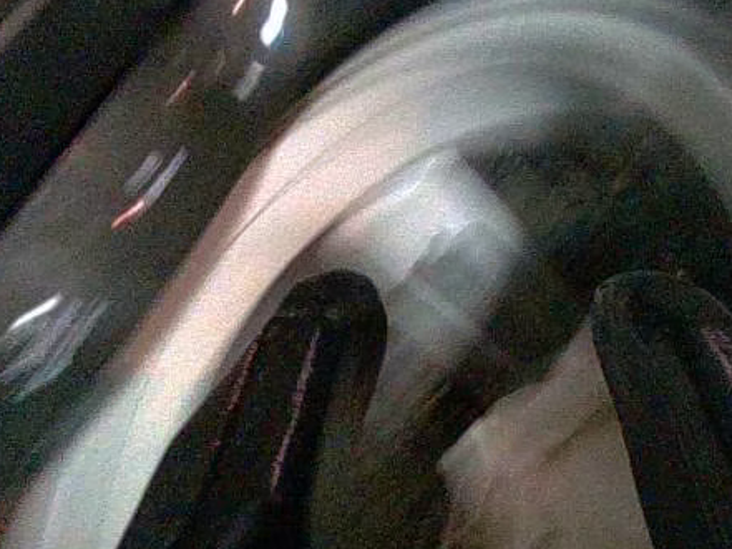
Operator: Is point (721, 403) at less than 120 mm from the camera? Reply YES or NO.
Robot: YES.
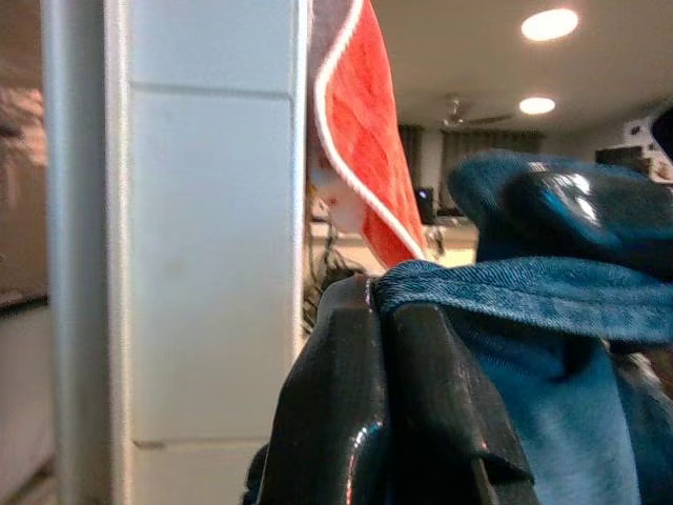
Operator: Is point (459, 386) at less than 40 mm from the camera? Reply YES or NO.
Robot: NO.
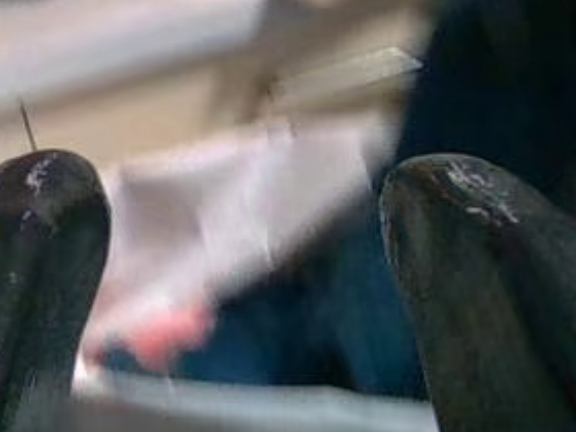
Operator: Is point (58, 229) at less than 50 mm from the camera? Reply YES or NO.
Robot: NO.
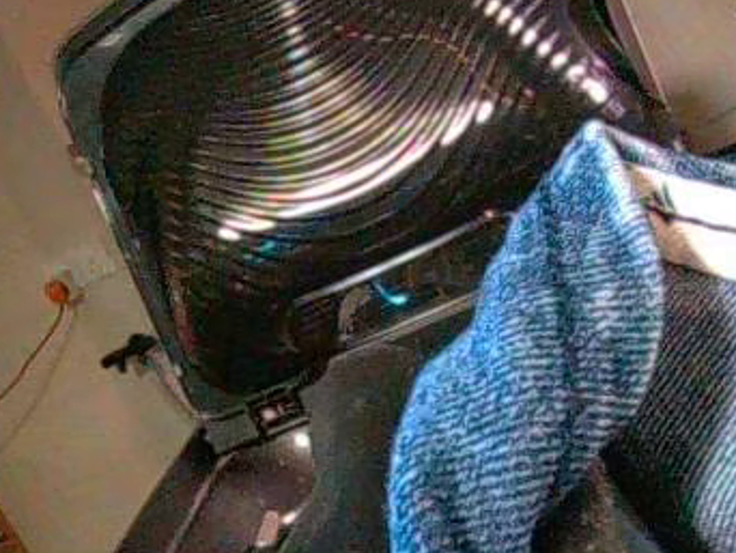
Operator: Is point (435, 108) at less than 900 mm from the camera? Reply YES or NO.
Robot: YES.
